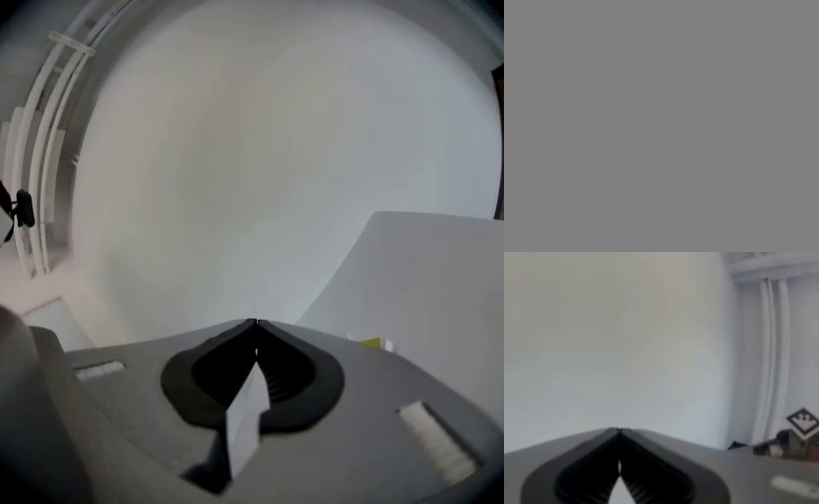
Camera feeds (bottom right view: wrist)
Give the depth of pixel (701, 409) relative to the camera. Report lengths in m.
1.054
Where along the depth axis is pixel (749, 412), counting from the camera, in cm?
169.6
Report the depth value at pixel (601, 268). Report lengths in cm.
41.5
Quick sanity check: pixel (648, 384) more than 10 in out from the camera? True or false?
true
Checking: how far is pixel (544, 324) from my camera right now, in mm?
320
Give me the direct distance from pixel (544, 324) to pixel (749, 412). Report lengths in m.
1.841
